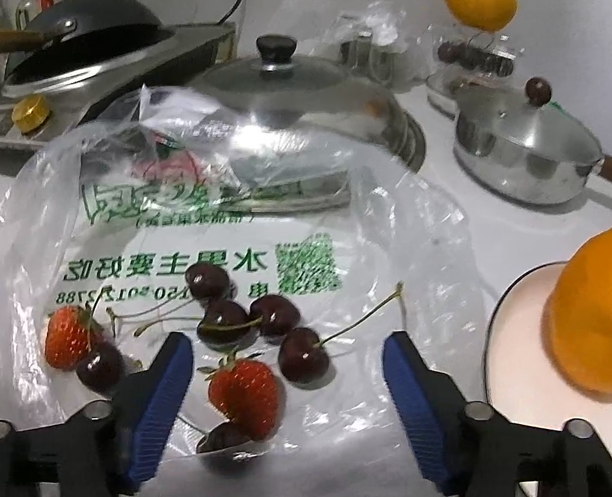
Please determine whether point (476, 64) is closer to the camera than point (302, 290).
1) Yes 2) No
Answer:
2
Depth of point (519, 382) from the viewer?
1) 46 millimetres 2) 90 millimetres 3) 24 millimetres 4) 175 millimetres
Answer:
4
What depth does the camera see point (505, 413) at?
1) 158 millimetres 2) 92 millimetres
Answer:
1
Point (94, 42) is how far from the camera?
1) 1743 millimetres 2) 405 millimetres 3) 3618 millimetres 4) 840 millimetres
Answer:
2
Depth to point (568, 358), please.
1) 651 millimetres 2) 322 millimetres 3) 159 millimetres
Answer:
3
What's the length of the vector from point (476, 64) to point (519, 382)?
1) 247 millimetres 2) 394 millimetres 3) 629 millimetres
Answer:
2
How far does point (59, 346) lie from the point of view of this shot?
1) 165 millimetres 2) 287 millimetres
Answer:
1
